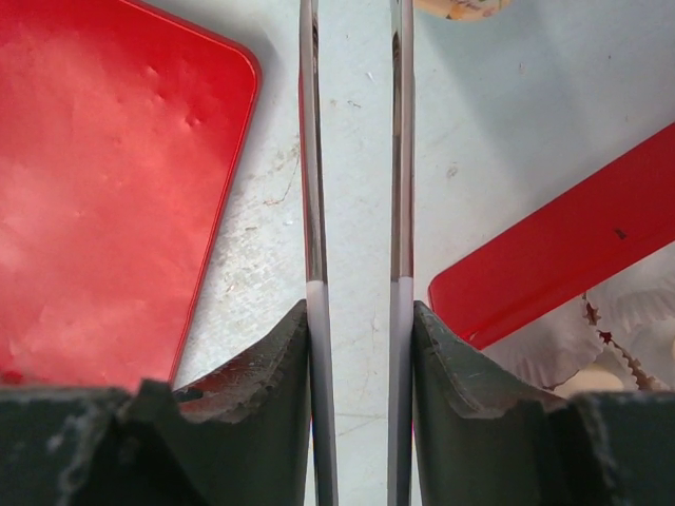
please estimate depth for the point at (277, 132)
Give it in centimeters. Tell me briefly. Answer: Along the camera's viewing axis, the point at (277, 132) is 21.0 cm out.
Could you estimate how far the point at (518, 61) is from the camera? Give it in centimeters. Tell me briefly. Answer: The depth of the point at (518, 61) is 18.8 cm.
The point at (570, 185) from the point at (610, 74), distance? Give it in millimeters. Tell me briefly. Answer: The real-world distance between the point at (570, 185) and the point at (610, 74) is approximately 51 mm.
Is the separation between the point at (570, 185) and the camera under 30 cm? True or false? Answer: True.
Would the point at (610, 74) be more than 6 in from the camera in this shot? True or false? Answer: True.
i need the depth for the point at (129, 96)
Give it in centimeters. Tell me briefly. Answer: The range from the camera to the point at (129, 96) is 20.4 cm.
